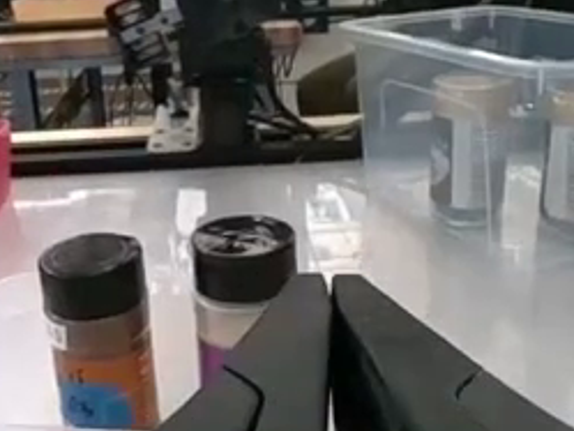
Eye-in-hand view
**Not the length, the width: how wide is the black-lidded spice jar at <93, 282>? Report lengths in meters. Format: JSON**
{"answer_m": 0.041}

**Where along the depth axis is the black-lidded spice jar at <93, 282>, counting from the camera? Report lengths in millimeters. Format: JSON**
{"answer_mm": 307}

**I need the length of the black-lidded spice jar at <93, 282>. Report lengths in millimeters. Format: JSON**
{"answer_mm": 83}

